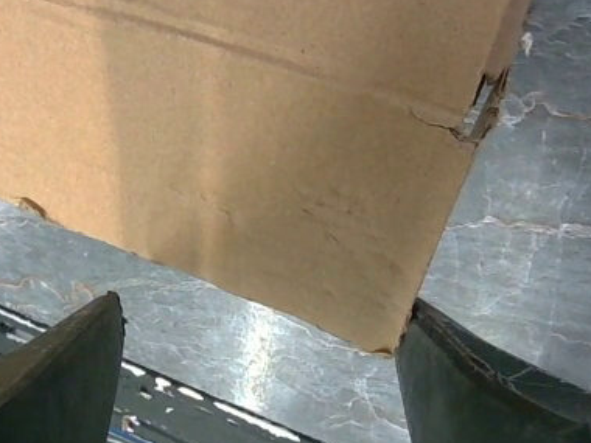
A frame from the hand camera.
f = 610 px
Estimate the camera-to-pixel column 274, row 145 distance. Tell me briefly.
I'd say 0.124 metres.
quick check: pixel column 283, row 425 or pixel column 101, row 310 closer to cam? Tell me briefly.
That's pixel column 101, row 310.
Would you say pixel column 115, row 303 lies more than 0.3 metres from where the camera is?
No.
